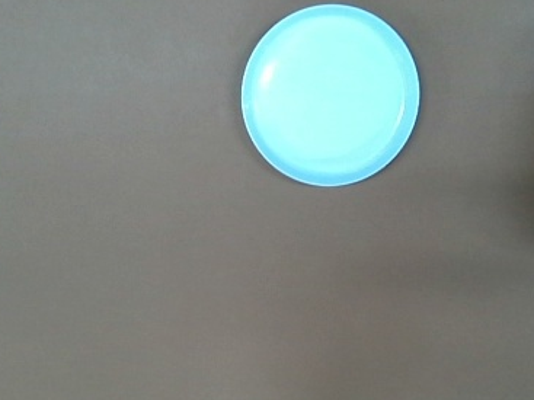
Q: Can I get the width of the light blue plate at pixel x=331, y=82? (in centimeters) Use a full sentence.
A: In reality, the light blue plate at pixel x=331, y=82 is 18.4 cm wide.
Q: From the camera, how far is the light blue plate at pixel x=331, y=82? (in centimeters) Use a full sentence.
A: The depth of the light blue plate at pixel x=331, y=82 is 59.4 cm.
